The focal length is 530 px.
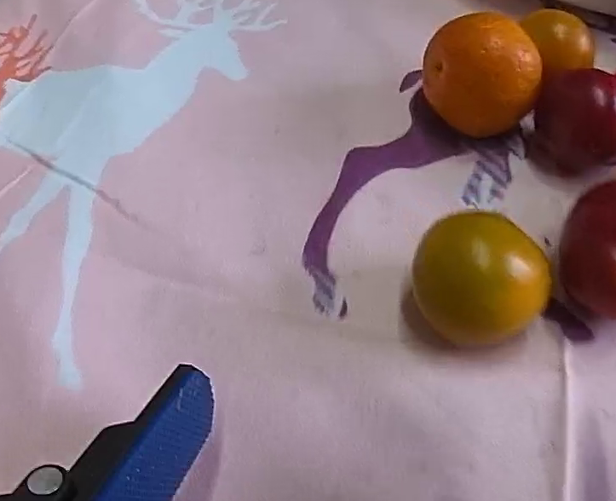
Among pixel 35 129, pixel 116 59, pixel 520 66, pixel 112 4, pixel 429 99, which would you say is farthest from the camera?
pixel 112 4

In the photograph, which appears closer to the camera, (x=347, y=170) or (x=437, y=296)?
(x=437, y=296)

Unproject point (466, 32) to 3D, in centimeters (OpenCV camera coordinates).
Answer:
(5.3, -7.6, 16.5)

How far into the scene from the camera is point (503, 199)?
0.567 ft

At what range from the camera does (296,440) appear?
13.6 cm

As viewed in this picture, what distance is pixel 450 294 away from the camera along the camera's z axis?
12.7cm

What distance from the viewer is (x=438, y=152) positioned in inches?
7.41

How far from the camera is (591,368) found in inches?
5.27

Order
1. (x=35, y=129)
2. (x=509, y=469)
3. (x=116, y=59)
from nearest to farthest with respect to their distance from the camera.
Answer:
(x=509, y=469) → (x=35, y=129) → (x=116, y=59)

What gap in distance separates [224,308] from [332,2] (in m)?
0.182

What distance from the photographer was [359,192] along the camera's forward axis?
181 millimetres

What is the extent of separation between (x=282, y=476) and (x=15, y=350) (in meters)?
0.097

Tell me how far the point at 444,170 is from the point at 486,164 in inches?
0.64

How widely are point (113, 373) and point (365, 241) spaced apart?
0.296ft

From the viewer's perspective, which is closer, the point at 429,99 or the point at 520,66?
the point at 520,66

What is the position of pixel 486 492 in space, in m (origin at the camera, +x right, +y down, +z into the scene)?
(0.043, 0.064, 0.120)

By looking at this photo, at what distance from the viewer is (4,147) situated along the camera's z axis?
0.208 metres

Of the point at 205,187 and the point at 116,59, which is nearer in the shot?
the point at 205,187

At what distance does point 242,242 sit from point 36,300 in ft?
0.252

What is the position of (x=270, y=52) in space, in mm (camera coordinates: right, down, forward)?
(-21, -93, 236)

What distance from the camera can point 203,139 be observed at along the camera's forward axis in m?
0.204

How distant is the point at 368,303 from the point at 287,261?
0.099 feet

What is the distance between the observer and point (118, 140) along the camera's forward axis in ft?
0.672
